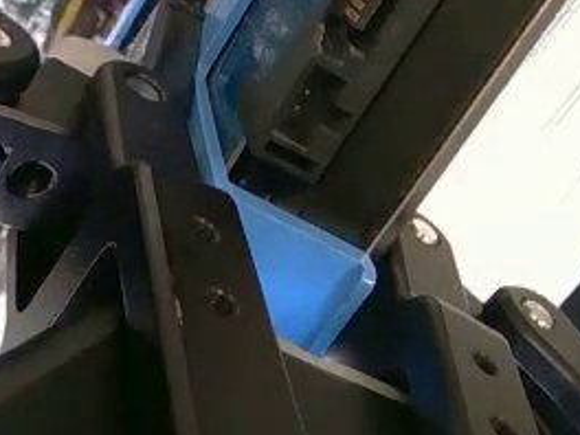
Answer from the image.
How far does the spot at pixel column 411, row 258 lie from the point of view of this shot? -> 12.3 centimetres.
Order the spot at pixel column 418, row 394 and the spot at pixel column 315, row 218 by distance to the camera: which is closest? -> The spot at pixel column 418, row 394.
Work out how far the spot at pixel column 471, row 97 is from the camera's viewpoint. -> 11.5 centimetres.
What distance is there between the spot at pixel column 471, row 97 and the spot at pixel column 418, row 394? -> 3.9 centimetres.
i need the depth for the spot at pixel column 528, row 23 -> 11.2 centimetres.
What's the camera depth reading for the spot at pixel column 350, row 77? -> 11.5 centimetres.
how far is the spot at pixel column 528, row 23 from the spot at pixel column 411, row 258 in real life -> 3.5 centimetres.
